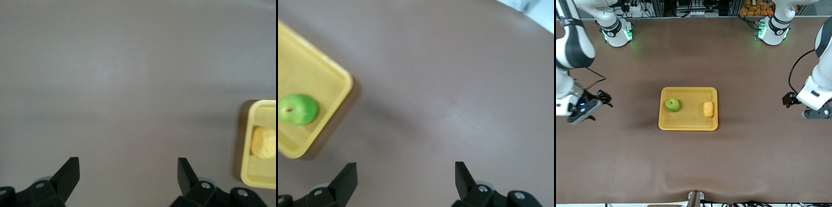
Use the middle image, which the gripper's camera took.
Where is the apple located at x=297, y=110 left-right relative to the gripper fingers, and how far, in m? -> left 0.263
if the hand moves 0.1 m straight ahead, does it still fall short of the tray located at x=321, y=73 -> Yes.
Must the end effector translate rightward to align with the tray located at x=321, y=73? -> No.
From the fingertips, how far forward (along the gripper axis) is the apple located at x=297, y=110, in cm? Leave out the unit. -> 22.5
